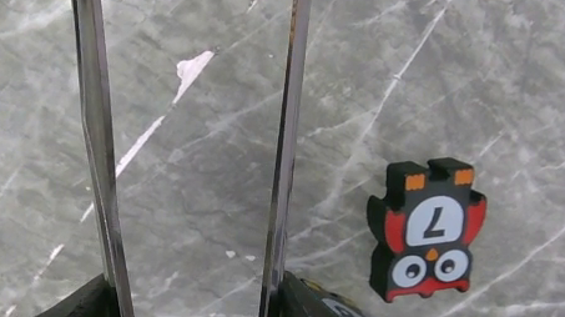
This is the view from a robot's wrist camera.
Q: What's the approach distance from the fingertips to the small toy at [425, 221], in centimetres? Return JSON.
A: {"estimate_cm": 7}
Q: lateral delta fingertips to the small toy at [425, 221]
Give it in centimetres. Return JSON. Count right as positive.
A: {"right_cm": 11}
